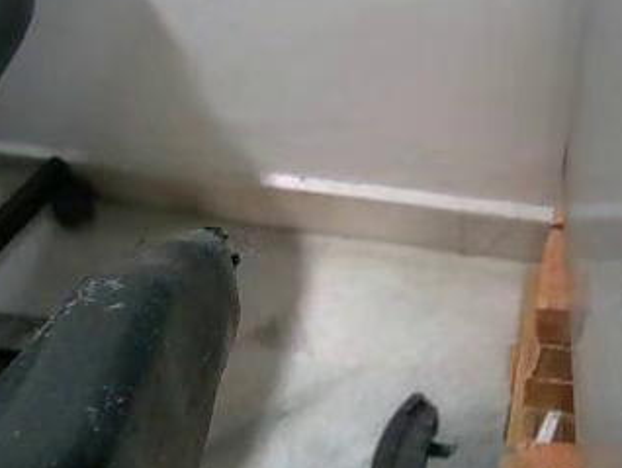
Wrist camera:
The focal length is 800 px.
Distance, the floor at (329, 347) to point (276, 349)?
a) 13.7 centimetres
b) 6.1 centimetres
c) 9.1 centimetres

b)

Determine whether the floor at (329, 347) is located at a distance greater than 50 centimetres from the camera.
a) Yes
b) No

a)

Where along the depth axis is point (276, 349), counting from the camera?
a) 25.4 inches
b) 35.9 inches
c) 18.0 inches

b)

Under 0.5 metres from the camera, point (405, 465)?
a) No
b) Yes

a)

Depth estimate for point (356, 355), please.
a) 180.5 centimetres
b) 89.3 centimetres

b)

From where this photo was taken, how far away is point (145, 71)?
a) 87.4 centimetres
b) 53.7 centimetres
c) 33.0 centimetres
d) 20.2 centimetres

a)

